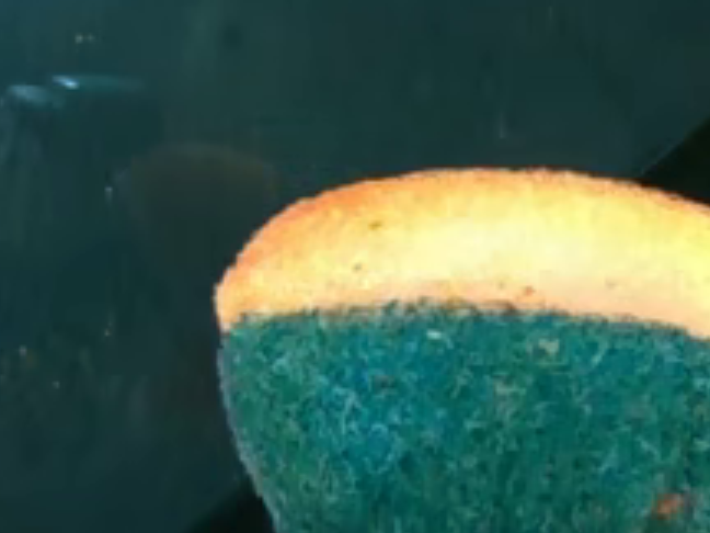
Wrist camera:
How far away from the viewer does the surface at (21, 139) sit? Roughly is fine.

24 centimetres

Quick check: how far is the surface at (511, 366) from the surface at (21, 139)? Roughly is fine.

19 centimetres

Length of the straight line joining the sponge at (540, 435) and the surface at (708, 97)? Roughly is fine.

22 centimetres

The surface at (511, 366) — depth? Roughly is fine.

7 centimetres

